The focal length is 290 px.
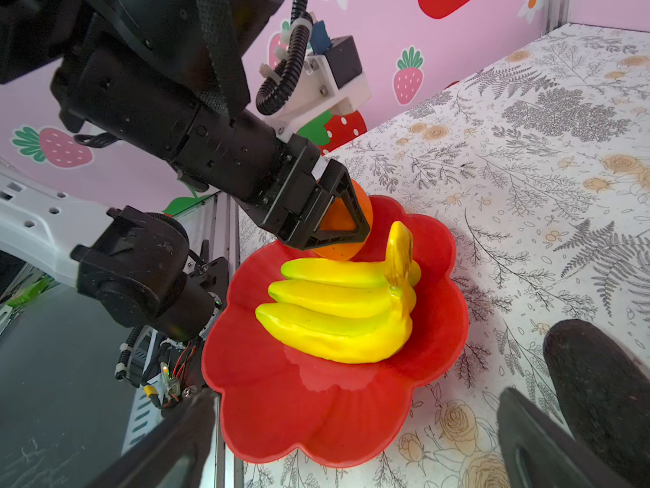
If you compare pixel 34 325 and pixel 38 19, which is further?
pixel 34 325

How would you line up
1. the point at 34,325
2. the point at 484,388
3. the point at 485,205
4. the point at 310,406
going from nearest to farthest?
the point at 484,388 < the point at 310,406 < the point at 485,205 < the point at 34,325

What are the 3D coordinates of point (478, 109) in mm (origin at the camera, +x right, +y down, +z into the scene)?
(250, -204, 444)

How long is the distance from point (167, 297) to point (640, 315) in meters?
0.423

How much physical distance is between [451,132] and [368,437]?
16.20 inches

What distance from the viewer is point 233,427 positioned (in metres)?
0.233

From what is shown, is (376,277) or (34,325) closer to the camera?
(376,277)

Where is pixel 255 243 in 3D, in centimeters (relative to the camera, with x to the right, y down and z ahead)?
(-10.5, -0.1, 46.6)

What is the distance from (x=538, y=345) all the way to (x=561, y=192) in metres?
0.171

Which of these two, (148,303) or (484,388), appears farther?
(148,303)

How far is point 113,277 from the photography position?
0.277 metres

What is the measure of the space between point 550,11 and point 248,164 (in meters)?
0.714

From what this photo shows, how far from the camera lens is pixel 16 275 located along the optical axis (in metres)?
0.778

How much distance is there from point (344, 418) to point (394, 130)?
17.14 inches

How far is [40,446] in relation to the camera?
1.246ft

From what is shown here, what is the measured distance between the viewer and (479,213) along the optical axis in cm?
31.8

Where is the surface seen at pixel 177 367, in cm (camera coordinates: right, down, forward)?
(-16.3, 13.0, 35.1)

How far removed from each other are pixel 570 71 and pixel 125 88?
56.8 cm

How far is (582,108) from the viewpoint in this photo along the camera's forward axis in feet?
1.149

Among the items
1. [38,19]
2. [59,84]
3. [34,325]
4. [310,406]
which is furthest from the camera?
[34,325]

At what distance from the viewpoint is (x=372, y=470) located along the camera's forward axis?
0.217m

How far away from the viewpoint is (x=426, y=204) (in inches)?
14.25

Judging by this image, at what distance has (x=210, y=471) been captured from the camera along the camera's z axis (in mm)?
273
